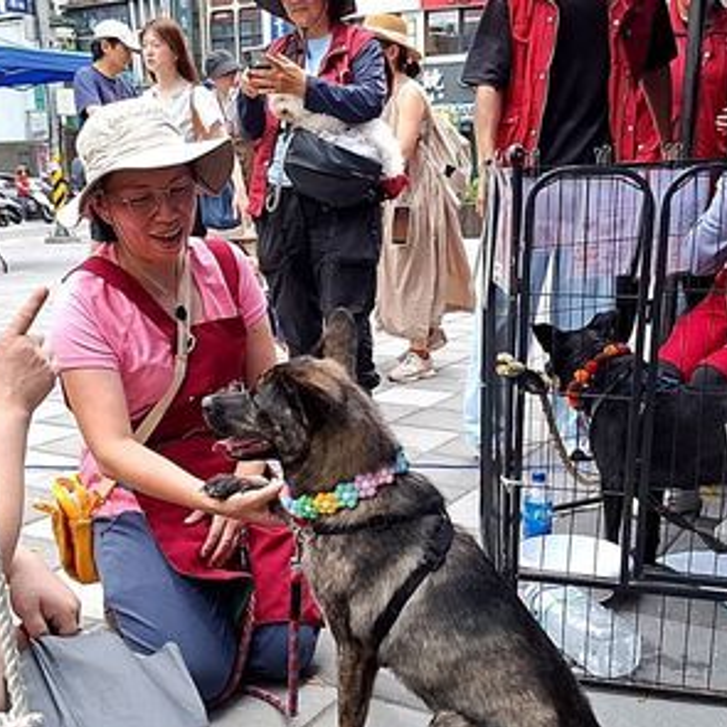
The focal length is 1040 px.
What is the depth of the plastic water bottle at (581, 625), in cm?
312.3
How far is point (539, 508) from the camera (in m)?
3.59
